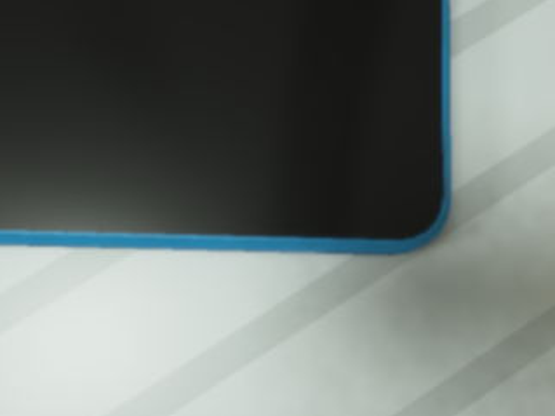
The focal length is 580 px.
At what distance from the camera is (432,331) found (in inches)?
4.25

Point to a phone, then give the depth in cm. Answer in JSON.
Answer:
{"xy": [100, 58], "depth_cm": 11.0}

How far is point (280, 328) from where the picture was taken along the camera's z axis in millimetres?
108

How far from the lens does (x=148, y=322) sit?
0.109 m

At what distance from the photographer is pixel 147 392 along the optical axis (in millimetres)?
106

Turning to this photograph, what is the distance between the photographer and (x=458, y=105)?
11.7 cm

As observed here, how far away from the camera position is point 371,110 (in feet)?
0.354

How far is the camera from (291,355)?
10.7 centimetres

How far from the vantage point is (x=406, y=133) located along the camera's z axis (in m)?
0.107
